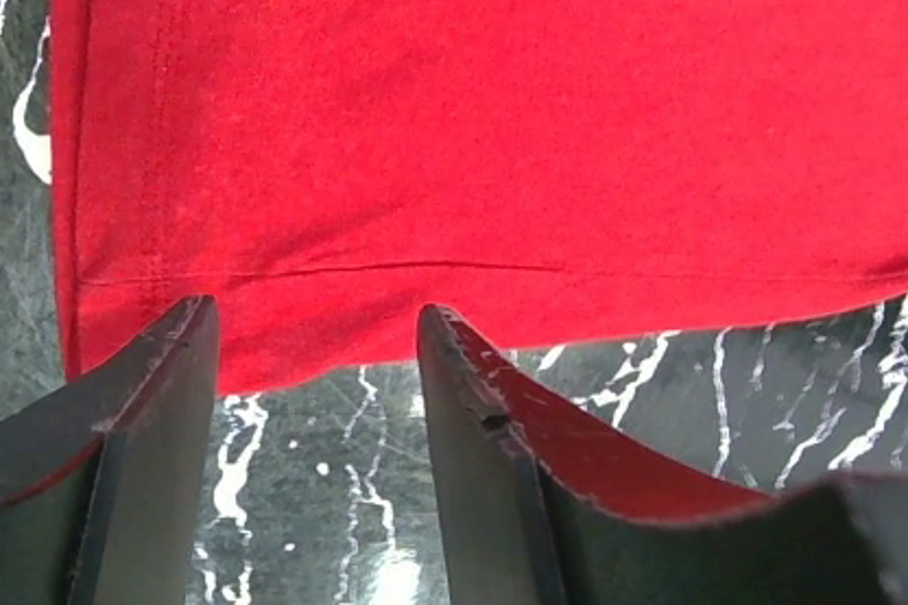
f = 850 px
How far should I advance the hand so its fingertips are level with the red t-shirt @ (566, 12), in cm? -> Around 13.3 centimeters to go.
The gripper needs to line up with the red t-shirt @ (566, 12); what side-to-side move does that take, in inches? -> Around 2.9 inches to the right.
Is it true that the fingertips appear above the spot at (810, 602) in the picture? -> Yes.
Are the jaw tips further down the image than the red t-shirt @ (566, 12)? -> Yes.
